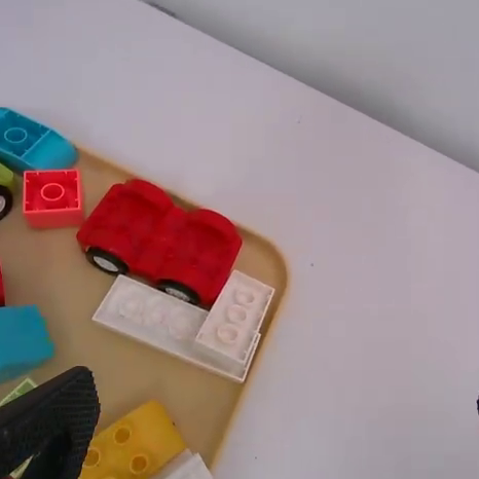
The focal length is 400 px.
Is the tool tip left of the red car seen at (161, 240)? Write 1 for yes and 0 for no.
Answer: 0
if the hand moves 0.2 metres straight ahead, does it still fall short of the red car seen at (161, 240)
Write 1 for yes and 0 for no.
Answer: 0
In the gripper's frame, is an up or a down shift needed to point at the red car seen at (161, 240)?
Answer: down
